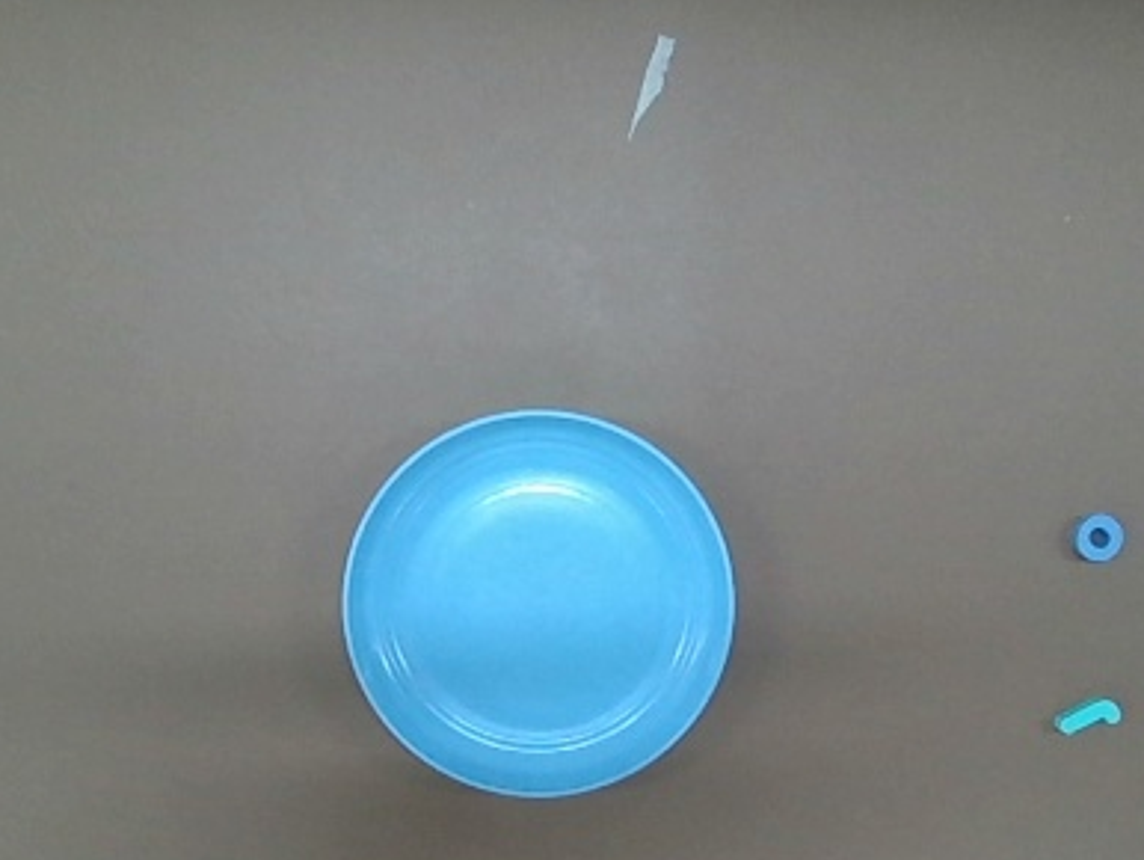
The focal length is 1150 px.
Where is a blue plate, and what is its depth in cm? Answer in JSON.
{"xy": [537, 573], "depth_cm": 59.8}
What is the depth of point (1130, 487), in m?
0.608
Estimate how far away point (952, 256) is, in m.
0.593
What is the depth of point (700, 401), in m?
0.598
